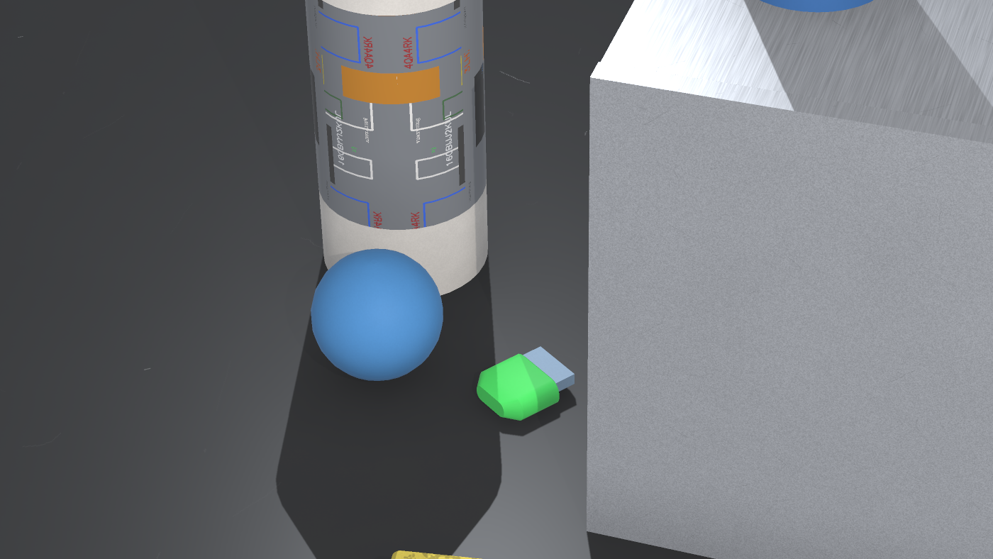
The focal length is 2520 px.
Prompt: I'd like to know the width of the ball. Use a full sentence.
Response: The breadth of the ball is about 5.6 cm.

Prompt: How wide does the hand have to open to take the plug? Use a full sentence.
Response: In reality, the plug is 3.9 cm wide.

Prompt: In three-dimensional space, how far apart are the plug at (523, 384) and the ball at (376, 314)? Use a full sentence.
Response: Measured point to point, the plug at (523, 384) and the ball at (376, 314) are 7.0 cm apart.

